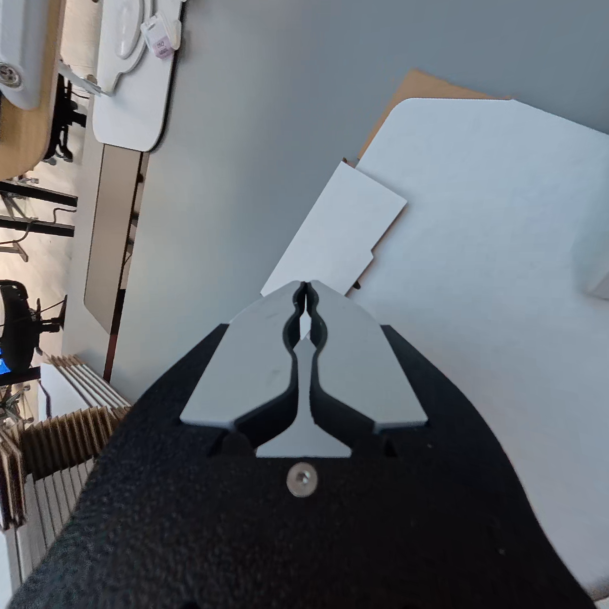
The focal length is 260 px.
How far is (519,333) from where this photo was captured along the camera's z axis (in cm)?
11.6

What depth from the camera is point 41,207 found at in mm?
2564

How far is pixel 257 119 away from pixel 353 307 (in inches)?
6.78

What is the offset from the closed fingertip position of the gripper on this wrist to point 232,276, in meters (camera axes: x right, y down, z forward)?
(-0.059, -0.012, 0.069)

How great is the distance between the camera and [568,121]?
0.340 ft

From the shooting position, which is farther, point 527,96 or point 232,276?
point 232,276

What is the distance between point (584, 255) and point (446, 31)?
123 mm

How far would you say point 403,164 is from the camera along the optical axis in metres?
0.138

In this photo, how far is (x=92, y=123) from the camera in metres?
0.337

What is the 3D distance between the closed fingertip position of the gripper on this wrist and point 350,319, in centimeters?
5.2

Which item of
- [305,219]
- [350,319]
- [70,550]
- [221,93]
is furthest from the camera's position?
[221,93]

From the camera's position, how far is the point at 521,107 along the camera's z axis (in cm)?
11.1

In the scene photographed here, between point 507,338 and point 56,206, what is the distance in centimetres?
338.0

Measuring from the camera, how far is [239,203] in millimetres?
204

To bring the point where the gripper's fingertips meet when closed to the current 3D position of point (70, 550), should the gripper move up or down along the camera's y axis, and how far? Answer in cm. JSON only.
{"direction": "down", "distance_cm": 5.3}

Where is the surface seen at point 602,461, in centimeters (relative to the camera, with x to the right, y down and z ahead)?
(12.1, 6.3, 10.4)

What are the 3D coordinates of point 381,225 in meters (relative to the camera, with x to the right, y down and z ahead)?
(0.044, -0.045, 0.145)

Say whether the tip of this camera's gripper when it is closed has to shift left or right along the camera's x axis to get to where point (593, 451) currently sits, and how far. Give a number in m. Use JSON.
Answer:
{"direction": "right", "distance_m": 0.119}

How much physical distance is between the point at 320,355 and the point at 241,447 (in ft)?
0.114

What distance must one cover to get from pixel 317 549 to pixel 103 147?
0.448 m

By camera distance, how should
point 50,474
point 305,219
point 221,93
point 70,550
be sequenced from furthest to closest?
point 50,474, point 221,93, point 305,219, point 70,550

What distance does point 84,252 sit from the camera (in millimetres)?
368

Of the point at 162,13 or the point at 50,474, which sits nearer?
the point at 162,13

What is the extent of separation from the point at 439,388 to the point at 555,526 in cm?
11.2

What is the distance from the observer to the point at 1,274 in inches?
137.49

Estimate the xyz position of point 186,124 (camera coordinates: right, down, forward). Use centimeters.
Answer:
(-10.8, -16.4, 23.3)

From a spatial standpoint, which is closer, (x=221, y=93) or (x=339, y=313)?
(x=339, y=313)
